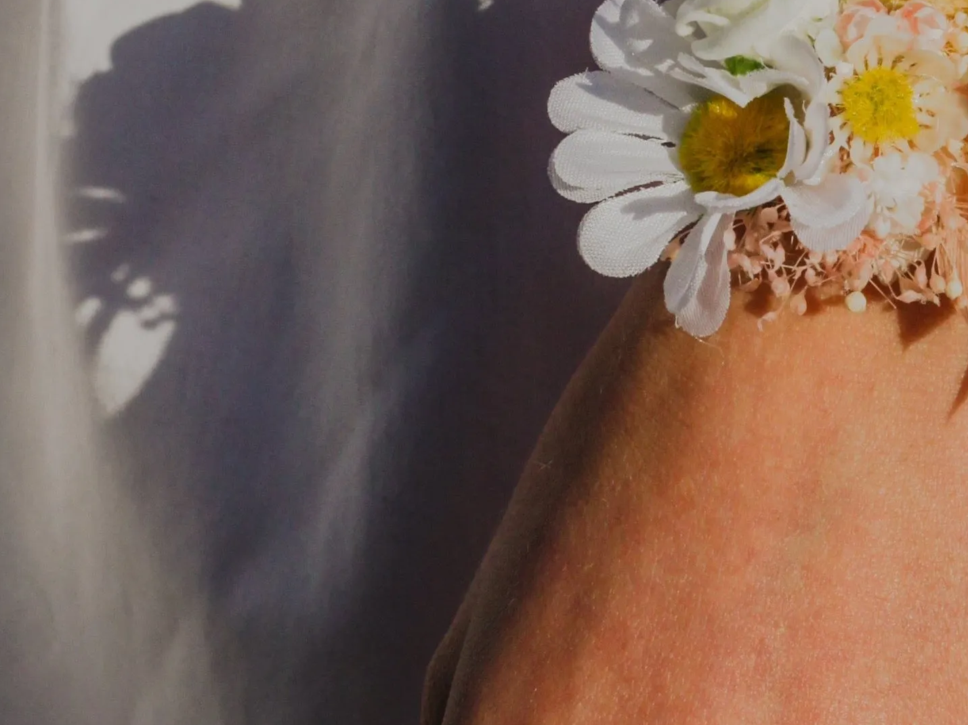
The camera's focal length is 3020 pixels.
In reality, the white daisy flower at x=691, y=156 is 0.042 m wide.
